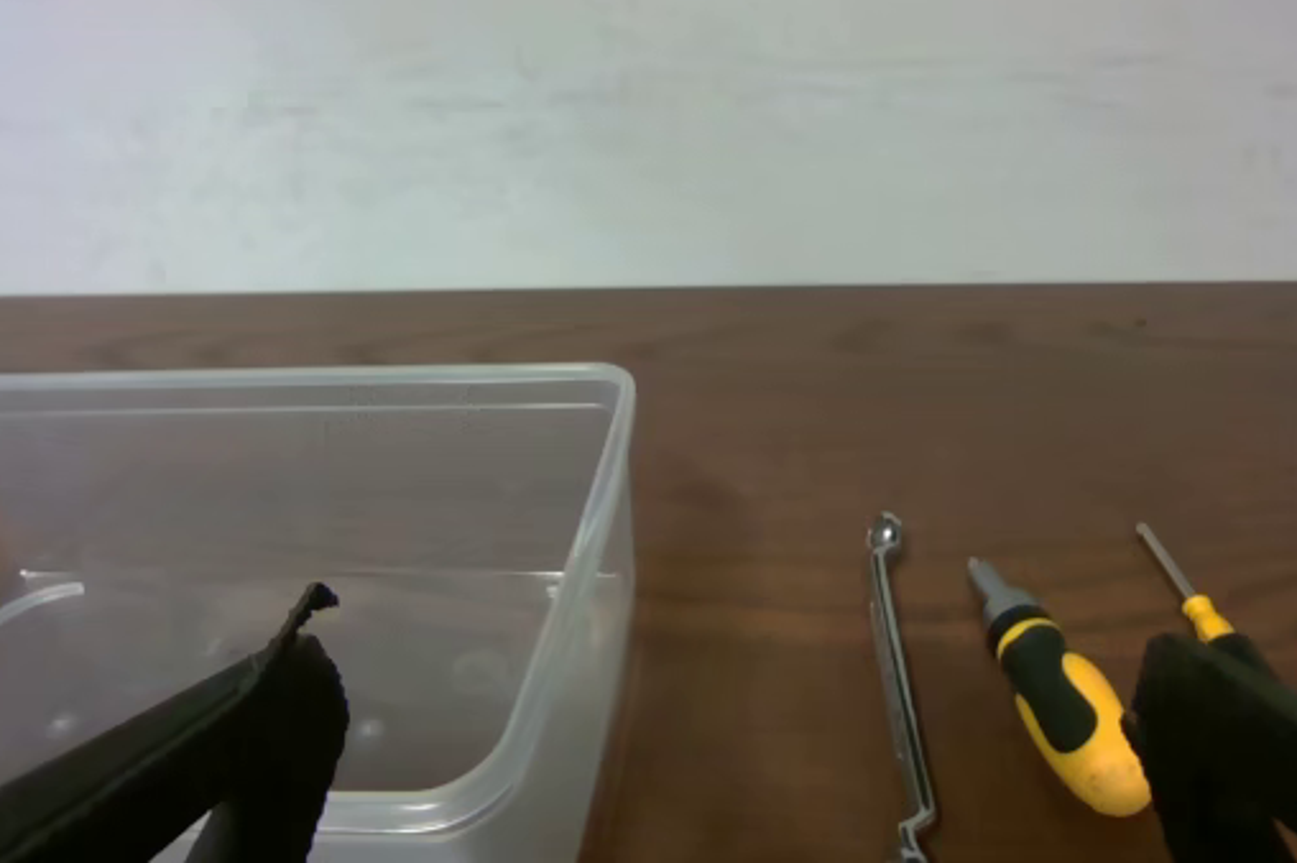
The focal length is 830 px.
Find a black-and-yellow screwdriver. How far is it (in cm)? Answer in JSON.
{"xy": [1071, 708], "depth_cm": 25.3}
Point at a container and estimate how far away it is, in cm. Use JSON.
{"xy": [185, 491], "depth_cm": 34.7}
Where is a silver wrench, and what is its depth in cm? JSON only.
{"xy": [887, 527], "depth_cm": 37.3}
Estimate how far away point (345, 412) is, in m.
0.32
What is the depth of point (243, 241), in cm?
64.6
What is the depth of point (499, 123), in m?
0.57
